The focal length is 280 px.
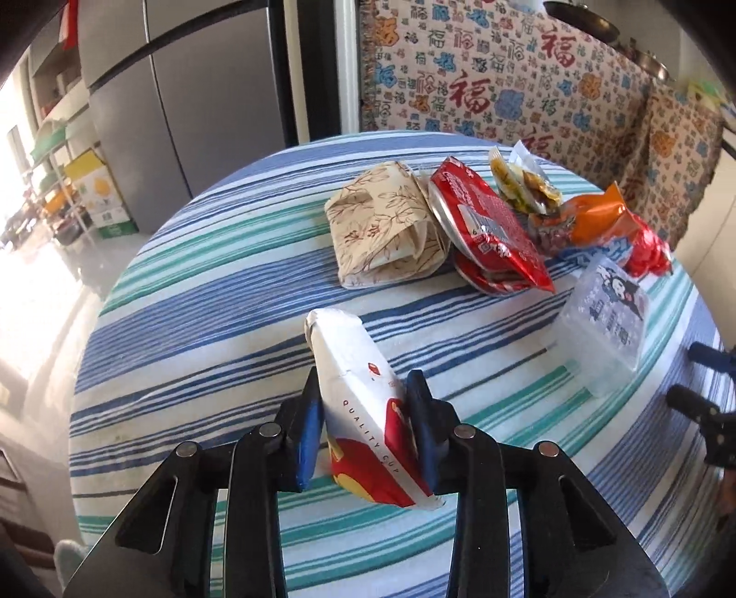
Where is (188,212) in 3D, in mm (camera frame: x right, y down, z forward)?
(-172, -90, 225)

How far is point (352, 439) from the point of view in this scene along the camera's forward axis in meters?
0.091

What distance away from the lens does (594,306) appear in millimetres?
118

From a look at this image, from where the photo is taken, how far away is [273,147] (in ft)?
2.300

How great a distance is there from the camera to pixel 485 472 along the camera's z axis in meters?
0.059

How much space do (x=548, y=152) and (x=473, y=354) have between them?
0.883 m

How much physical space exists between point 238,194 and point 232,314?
0.487 feet

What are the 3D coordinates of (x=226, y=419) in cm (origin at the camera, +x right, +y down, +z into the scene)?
(-6.6, 5.5, 11.6)

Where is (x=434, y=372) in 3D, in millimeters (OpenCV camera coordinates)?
(34, 33, 133)

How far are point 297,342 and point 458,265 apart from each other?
0.341 ft

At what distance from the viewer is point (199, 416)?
11.5 centimetres

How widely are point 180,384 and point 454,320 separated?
15.6 centimetres

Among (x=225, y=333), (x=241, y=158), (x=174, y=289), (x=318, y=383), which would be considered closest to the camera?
(x=318, y=383)

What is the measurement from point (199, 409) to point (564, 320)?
0.191m

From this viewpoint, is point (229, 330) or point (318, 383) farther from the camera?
point (229, 330)

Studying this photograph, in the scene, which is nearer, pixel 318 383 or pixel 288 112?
pixel 318 383

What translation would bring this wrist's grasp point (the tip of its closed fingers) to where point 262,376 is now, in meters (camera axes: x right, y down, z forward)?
(-0.050, 0.001, 0.000)

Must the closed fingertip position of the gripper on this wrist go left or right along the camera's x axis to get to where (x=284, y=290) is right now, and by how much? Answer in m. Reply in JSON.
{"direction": "left", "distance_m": 0.048}

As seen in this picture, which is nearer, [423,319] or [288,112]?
[423,319]

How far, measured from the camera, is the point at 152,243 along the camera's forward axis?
0.200m

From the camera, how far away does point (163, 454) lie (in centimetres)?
10.0

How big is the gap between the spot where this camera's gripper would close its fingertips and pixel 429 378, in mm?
32

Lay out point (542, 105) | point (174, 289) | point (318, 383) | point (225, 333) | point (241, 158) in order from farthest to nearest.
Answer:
1. point (241, 158)
2. point (542, 105)
3. point (174, 289)
4. point (225, 333)
5. point (318, 383)

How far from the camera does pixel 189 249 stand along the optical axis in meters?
0.192

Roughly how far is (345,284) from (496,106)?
30.58 inches

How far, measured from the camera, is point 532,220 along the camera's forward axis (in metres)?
0.176

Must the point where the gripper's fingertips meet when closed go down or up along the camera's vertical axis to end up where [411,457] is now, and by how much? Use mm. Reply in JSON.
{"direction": "down", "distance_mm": 18}
